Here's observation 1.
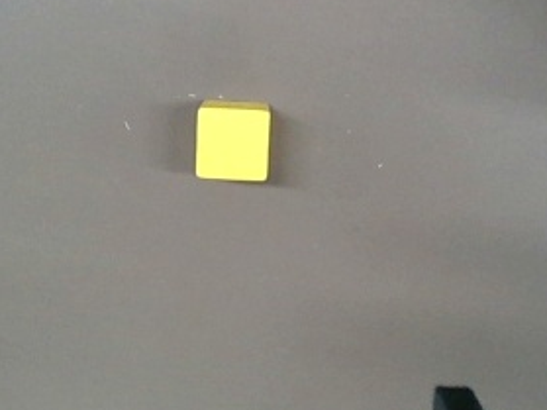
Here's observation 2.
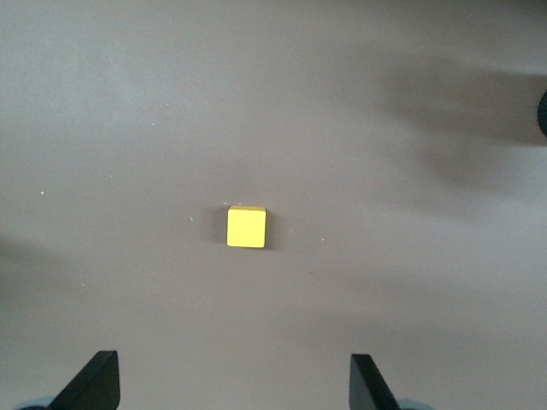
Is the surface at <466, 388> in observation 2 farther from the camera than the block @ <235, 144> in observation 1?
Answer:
Yes.
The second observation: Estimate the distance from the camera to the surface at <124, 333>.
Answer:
589 millimetres.
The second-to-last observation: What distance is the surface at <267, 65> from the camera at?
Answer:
559 millimetres.
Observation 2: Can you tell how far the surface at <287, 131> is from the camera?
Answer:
560 millimetres.
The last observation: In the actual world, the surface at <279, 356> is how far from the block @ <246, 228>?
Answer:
219 millimetres.
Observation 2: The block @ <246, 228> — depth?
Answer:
525 millimetres.
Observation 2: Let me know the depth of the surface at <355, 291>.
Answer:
587 millimetres.
